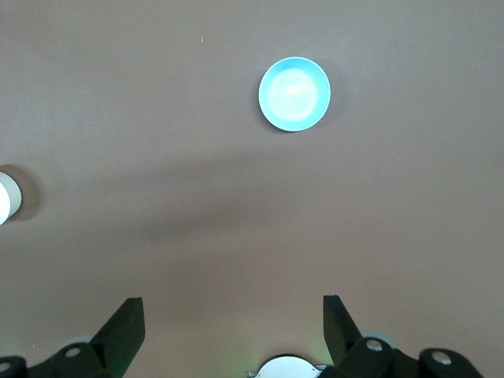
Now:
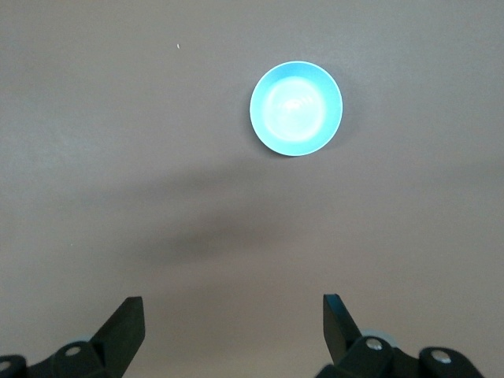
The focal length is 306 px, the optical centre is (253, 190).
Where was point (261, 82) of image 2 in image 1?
[268, 72]
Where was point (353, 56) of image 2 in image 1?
[341, 53]
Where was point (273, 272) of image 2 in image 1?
[272, 225]
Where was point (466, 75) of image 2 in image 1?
[428, 71]
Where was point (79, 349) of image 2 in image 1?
on the gripper
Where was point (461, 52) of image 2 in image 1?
[424, 53]
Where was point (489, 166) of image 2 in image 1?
[443, 144]
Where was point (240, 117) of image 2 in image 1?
[250, 99]
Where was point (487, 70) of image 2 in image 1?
[444, 68]
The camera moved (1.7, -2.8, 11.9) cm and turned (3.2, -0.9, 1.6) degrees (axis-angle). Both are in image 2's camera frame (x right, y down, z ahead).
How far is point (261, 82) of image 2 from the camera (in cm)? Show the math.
Same point in image 1: (268, 72)
Lens distortion: small
Corrected for the turn = (268, 72) rotated by (-3.2, 0.9, -1.6) degrees = (269, 91)
Disparity in y = 91 − 82 = 9 px, too small to triangulate
Depth ≈ 40.3 cm
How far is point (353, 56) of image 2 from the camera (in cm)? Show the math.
Same point in image 1: (341, 53)
Lens distortion: small
Corrected for the turn = (341, 53) rotated by (-3.2, 0.9, -1.6) degrees = (341, 70)
Disparity in y = 70 − 56 = 14 px
Pixels from centre = 70 − 190 = -120 px
Depth = (focal length × move down − pixels from centre × move ahead) ÷ disparity = (306 × (-2.8) − (-120) × 11.9) ÷ 14 = (-856.8 − (-1428)) ÷ 14 = 571.2 ÷ 14 = 40.8 cm
